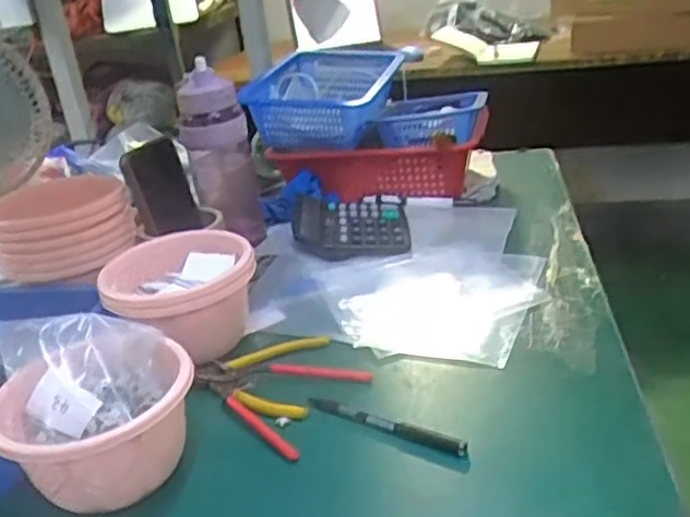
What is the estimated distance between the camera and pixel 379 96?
1055mm

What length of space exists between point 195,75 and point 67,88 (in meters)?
0.430

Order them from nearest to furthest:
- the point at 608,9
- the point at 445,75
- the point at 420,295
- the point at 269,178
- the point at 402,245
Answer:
the point at 420,295
the point at 402,245
the point at 269,178
the point at 608,9
the point at 445,75

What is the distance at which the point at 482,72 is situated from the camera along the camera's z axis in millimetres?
2218

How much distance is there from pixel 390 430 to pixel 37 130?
0.629 metres

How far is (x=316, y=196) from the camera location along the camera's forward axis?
0.949 metres

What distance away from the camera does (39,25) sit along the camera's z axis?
109.0 centimetres

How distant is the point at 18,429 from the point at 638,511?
46.0cm

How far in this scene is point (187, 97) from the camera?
0.810m

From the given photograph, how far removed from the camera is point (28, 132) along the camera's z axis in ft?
2.949

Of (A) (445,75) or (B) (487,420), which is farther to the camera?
(A) (445,75)

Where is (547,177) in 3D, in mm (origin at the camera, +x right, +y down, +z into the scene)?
(320, -128, 1105)

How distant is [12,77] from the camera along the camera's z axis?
0.880 m

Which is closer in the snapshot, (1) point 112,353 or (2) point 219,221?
(1) point 112,353

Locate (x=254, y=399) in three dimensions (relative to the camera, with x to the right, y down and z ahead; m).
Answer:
(-0.080, 0.126, 0.623)

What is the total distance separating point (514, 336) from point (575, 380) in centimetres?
9.1

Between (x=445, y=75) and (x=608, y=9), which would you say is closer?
(x=608, y=9)

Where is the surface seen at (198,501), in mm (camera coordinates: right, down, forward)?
(-112, 185, 533)

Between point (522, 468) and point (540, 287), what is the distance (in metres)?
0.274

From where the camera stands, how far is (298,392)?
63.0cm

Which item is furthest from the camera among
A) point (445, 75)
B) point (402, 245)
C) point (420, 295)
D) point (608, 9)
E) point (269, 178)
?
point (445, 75)

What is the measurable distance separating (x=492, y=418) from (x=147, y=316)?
32.0 centimetres

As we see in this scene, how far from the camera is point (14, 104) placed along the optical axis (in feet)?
2.885
